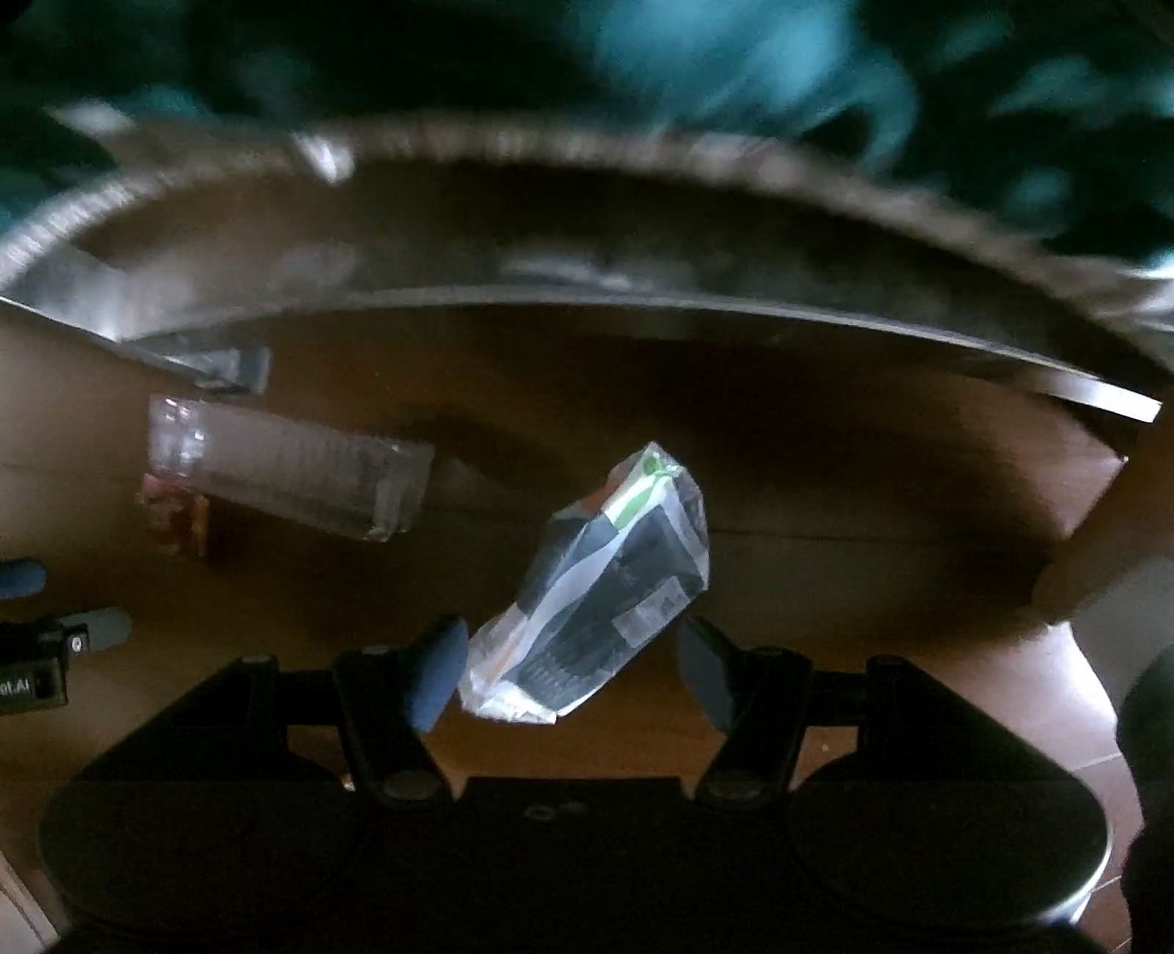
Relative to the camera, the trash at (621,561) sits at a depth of 20 cm.
